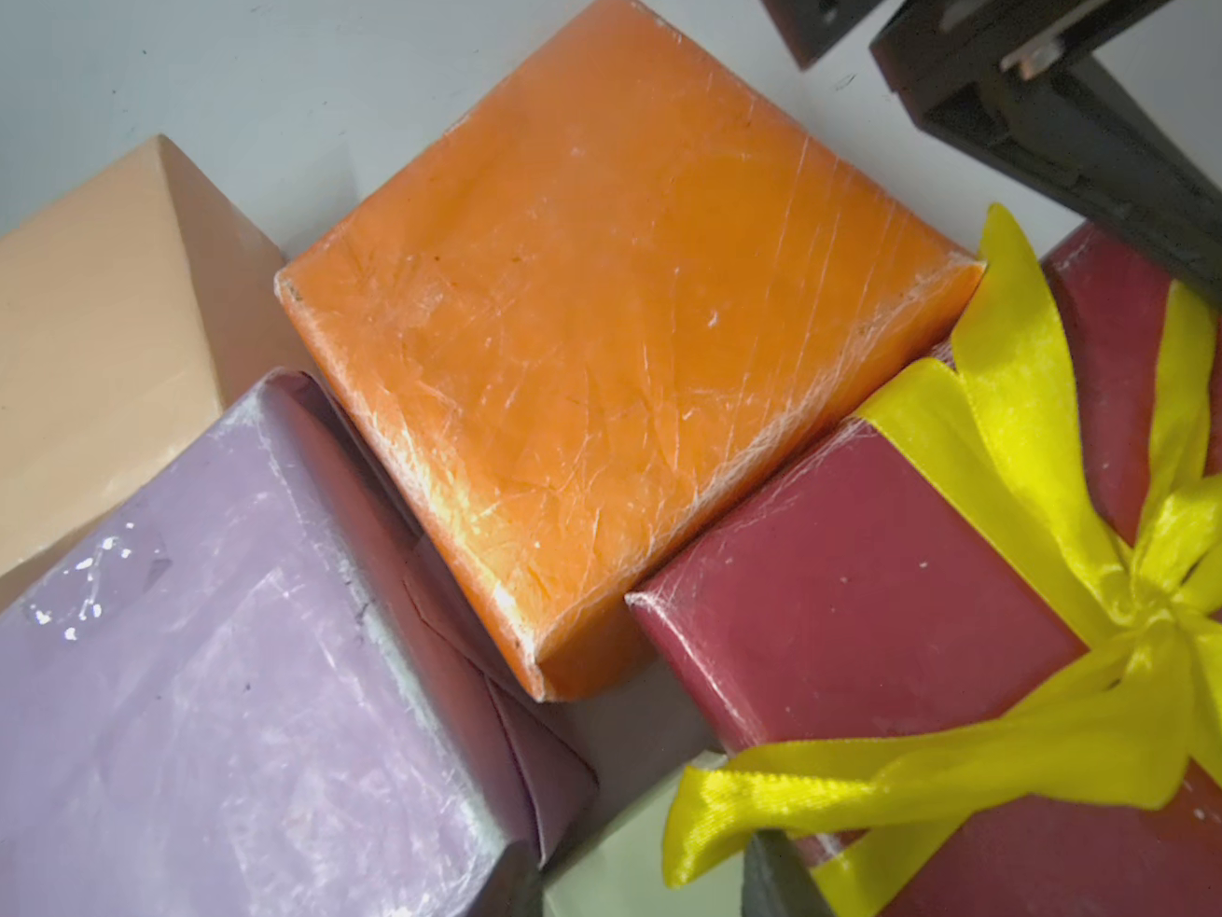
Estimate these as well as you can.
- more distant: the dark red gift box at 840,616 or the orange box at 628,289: The orange box
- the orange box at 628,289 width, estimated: 0.129 metres
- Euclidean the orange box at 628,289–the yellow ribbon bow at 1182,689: 0.131 metres
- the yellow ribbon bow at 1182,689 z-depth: 0.110 metres
